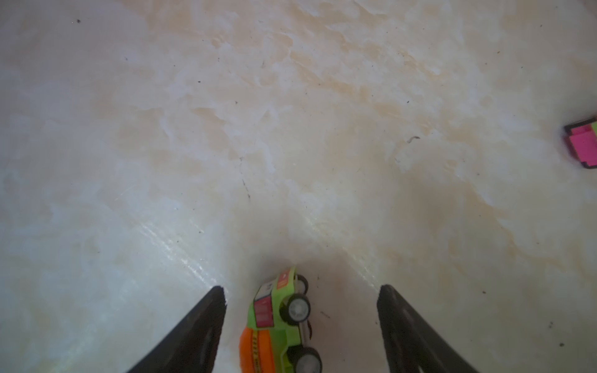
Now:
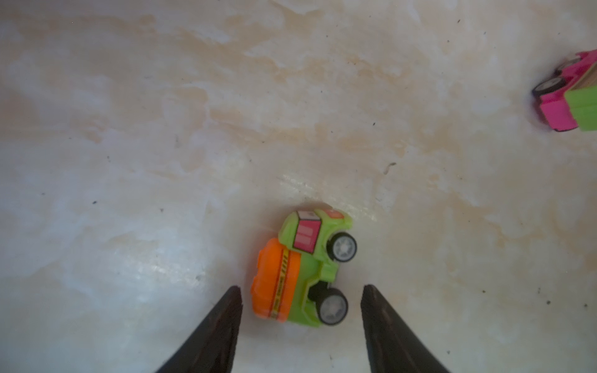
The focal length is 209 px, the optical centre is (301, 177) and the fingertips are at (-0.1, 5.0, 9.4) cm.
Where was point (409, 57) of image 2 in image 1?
[449, 64]
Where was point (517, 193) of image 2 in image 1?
[536, 210]
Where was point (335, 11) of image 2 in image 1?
[398, 19]
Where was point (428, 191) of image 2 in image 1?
[444, 172]
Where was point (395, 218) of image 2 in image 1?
[408, 183]
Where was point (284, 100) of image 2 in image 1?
[343, 63]
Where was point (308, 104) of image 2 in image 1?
[360, 71]
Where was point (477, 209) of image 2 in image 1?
[490, 209]
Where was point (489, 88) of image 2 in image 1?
[519, 110]
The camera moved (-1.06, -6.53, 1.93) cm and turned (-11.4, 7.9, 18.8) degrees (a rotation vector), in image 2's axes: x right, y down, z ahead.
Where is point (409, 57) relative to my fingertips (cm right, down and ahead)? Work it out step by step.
Match in image 1: (449, 64)
Lens distortion: small
Without the rotation = (449, 64) rotated by (11.4, -7.9, -18.8) degrees = (376, -28)
Parallax in y = -28 − 57 = -85 px
Pixels from centre = -28 − 177 = -205 px
Depth = (focal length × move down − pixels from centre × move ahead) ÷ parallax = (209 × (-6.53) − (-205) × 1.93) ÷ (-85) = (-1364.77 − (-395.65)) ÷ (-85) = -969.12 ÷ (-85) = 11.4 cm
Right of the camera ≈ 5.9 cm
Down from the camera ≈ -6.2 cm
Offset = (right, down, depth) − fingertips = (5.9, -6.2, 11.4) − (-0.1, 5.0, 9.4) = (6.0, -11.2, 2.0) cm
Between the fingers? no
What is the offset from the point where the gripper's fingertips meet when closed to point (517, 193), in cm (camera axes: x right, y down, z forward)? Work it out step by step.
Match in image 1: (536, 210)
Lens distortion: small
Without the rotation = (536, 210) rotated by (11.4, -7.9, -18.8) degrees = (476, 103)
Parallax in y = 103 − 193 = -90 px
Pixels from centre = 103 − 177 = -74 px
Depth = (focal length × move down − pixels from centre × move ahead) ÷ parallax = (209 × (-6.53) − (-74) × 1.93) ÷ (-90) = (-1364.77 − (-142.82)) ÷ (-90) = -1221.95 ÷ (-90) = 13.6 cm
Right of the camera = (x − centre x) × depth ÷ focal length = (517 − 301) × 13.6 ÷ 209 = 14.1 cm
Down from the camera = (y − centre y) × depth ÷ focal length = (193 − 177) × 13.6 ÷ 209 = 1.0 cm
Offset = (right, down, depth) − fingertips = (14.1, 1.0, 13.6) − (-0.1, 5.0, 9.4) = (14.2, -4.0, 4.2) cm
Between the fingers? no
